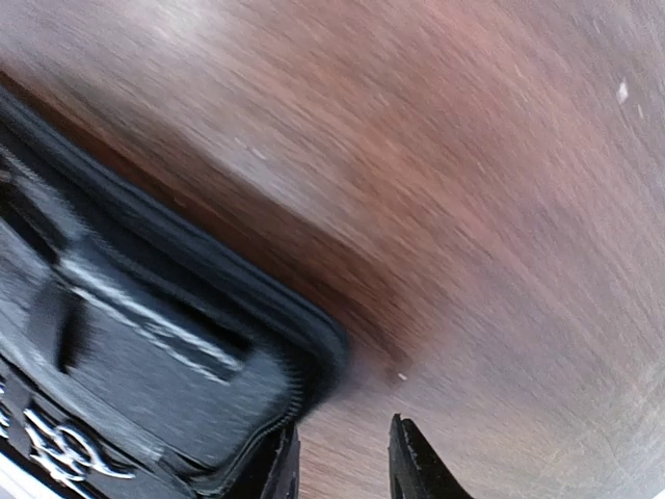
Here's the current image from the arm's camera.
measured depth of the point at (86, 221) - 8 cm
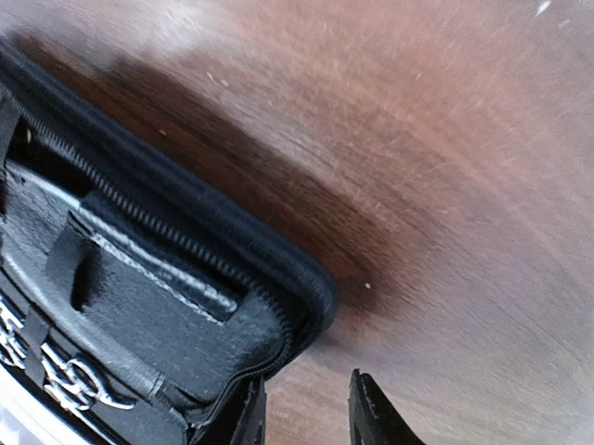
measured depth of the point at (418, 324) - 10 cm
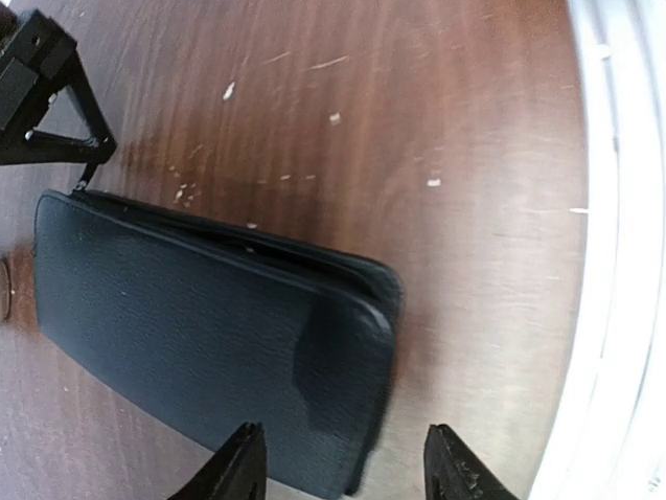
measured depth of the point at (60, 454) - 21 cm
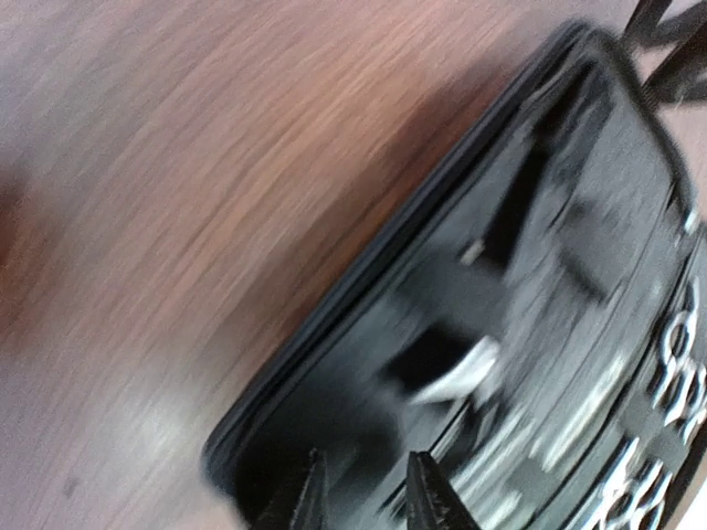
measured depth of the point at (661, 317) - 13 cm
